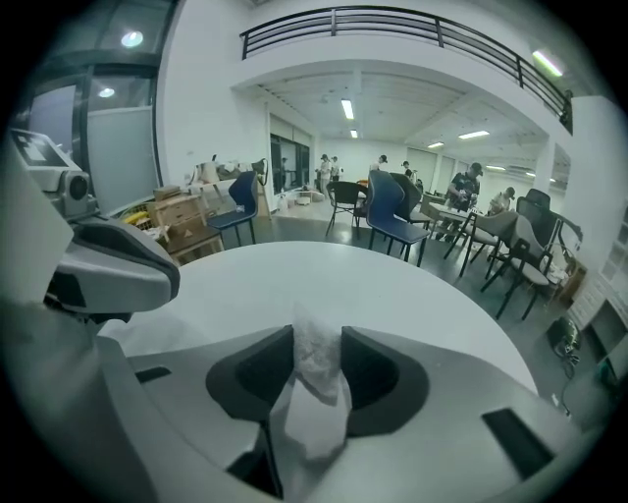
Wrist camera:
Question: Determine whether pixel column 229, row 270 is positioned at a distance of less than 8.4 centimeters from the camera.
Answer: no

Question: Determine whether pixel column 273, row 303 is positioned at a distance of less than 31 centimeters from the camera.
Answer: yes

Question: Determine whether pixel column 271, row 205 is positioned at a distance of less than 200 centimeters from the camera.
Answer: no

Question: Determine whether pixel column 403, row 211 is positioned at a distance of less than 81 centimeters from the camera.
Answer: no

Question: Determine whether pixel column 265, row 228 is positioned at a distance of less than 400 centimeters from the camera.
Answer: yes

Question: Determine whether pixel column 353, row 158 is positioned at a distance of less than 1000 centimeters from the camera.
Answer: yes

